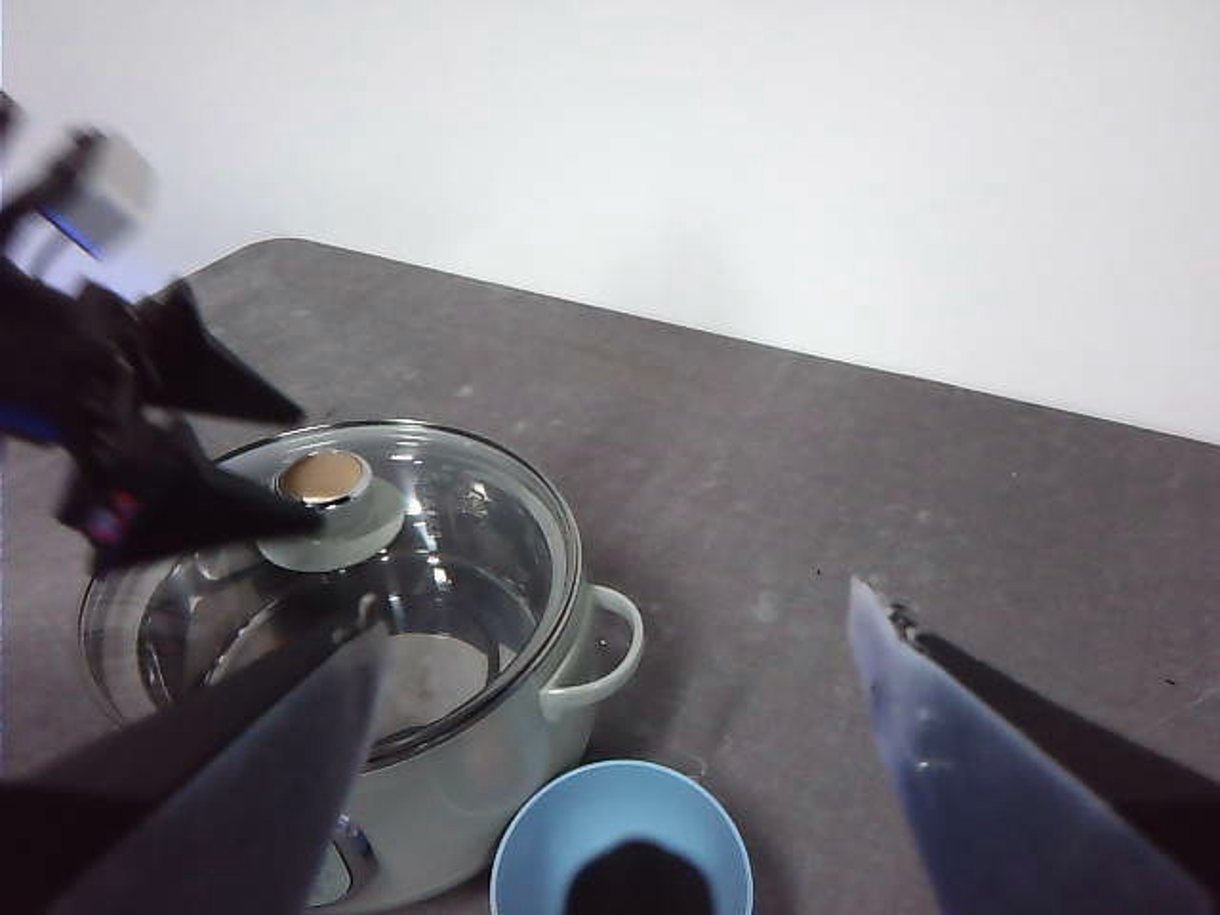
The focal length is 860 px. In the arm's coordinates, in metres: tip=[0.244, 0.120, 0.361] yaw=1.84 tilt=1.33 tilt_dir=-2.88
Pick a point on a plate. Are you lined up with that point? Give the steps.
Plate: at (555, 839)
Where the gripper would land, going straight down: below the image
Error right in the image ≈ -0.024 m
Error up in the image ≈ 0.148 m
Image right, in the arm's axes = (cos(yaw), sin(yaw)) = (cos(1.84), sin(1.84)) = (-0.266, 0.964)
Image up, in the arm's axes = (-sin(yaw), cos(yaw)) = (-0.964, -0.266)
Move = error right × image right + error up × image up = -0.024 × (-0.266, 0.964) + 0.148 × (-0.964, -0.266) = (-0.136, -0.063) m
Goal = tip + move = (0.244, 0.120) + (-0.136, -0.063) = (0.108, 0.057) m
Length of the move = √((-0.136)² + (-0.063)²) = 0.150 m
Lined up (within 0.02 m)? 0.150 ≥ 0.02, so no
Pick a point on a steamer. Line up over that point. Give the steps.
Steamer: at (555, 732)
Where the gripper would land, going straight down: below the image
Error right in the image ≈ -0.024 m
Error up in the image ≈ 0.171 m
Image right, in the arm's axes = (cos(yaw), sin(yaw)) = (cos(1.84), sin(1.84)) = (-0.266, 0.964)
Image up, in the arm's axes = (-sin(yaw), cos(yaw)) = (-0.964, -0.266)
Move = error right × image right + error up × image up = -0.024 × (-0.266, 0.964) + 0.171 × (-0.964, -0.266) = (-0.158, -0.069) m
Goal = tip + move = (0.244, 0.120) + (-0.158, -0.069) = (0.086, 0.051) m
Length of the move = √((-0.158)² + (-0.069)²) = 0.172 m
Already lined up (within 0.02 m)? 0.172 ≥ 0.02, so no
